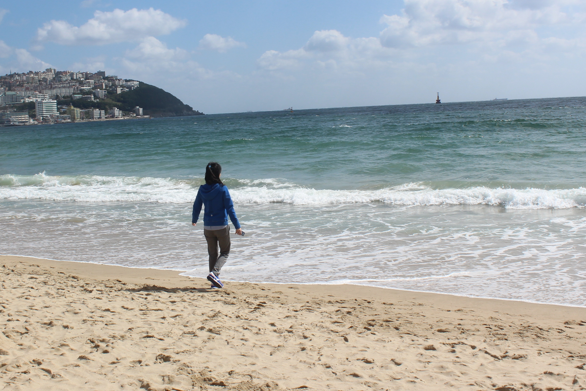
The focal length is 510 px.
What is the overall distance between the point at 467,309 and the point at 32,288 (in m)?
5.59

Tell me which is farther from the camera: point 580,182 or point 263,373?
point 580,182

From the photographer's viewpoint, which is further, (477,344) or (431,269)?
(431,269)

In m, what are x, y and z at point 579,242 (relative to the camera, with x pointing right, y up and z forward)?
(5.12, -0.82, 9.81)

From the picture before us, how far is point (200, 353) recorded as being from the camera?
15.2ft

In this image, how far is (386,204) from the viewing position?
46.2 ft

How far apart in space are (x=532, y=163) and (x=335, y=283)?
15025mm

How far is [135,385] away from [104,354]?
2.34 feet

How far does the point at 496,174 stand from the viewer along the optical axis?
58.0 ft

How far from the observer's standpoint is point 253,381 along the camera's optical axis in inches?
163

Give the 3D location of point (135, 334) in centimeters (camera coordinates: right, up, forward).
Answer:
(-156, -137, 501)

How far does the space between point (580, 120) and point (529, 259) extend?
136 feet

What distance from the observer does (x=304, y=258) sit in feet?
29.6

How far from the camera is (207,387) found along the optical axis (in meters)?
3.96

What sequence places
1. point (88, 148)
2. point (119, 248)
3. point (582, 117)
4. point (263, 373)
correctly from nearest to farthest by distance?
1. point (263, 373)
2. point (119, 248)
3. point (88, 148)
4. point (582, 117)

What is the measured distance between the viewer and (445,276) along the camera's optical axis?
310 inches

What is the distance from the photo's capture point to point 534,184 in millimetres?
15481

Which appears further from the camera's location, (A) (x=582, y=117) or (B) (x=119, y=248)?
(A) (x=582, y=117)

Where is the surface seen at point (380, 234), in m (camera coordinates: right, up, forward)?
(1.74, -0.77, 10.67)

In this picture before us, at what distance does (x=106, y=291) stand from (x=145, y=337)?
2.16m

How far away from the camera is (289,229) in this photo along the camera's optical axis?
37.1ft

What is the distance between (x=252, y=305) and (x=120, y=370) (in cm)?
236

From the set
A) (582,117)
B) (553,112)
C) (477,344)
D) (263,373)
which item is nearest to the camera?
(263,373)
